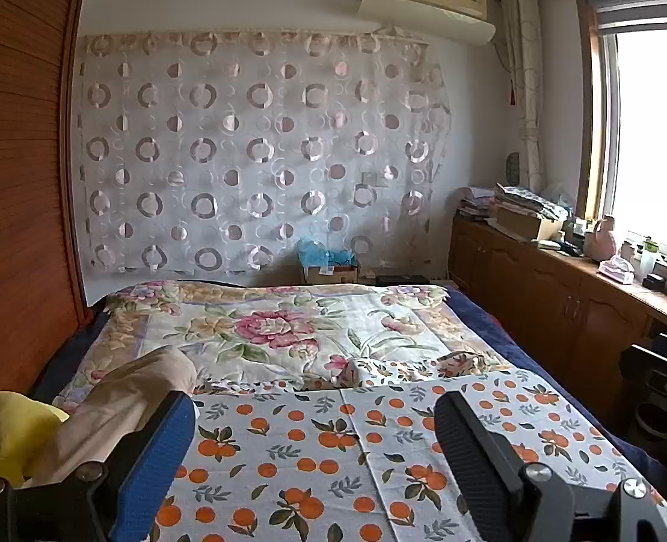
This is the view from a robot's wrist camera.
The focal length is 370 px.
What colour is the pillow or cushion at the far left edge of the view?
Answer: Yellow
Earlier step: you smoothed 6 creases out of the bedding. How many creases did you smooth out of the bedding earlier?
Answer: 6 creases
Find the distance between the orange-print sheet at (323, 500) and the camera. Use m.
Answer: around 0.30 m
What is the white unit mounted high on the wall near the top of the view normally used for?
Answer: Cooling or heating the room
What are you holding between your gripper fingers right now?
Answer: Nothing visible
